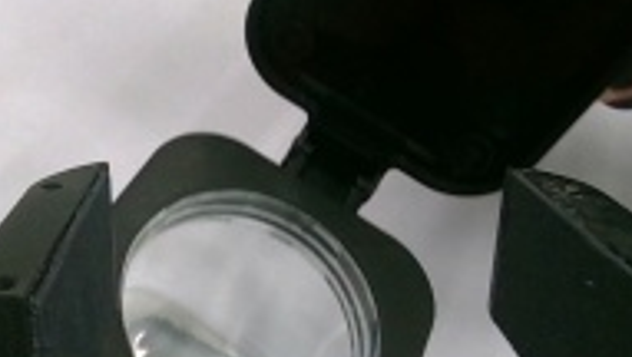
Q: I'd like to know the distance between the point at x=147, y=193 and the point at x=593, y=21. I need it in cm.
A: Around 9.6 cm.
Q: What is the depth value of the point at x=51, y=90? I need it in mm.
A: Around 258 mm.
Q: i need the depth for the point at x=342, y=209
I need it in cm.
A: Around 17.1 cm.
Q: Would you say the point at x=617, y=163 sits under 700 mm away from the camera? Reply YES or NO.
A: YES.
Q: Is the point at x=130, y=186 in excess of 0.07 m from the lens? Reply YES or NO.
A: YES.
